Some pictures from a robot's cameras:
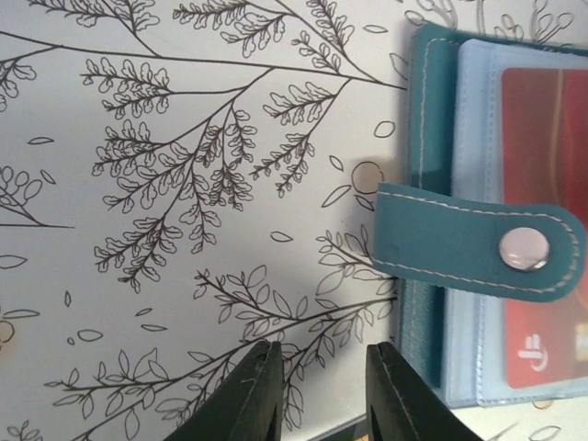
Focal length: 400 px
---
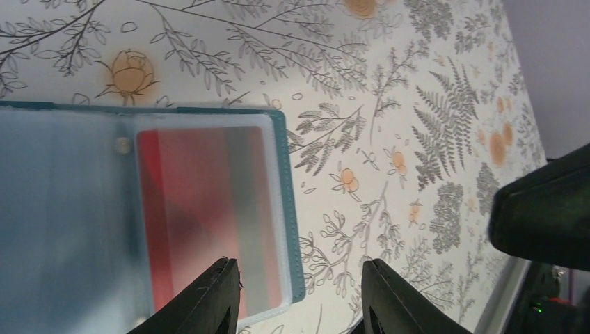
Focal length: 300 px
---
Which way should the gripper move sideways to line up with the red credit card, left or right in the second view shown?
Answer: left
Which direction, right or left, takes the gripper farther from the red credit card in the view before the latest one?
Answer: left
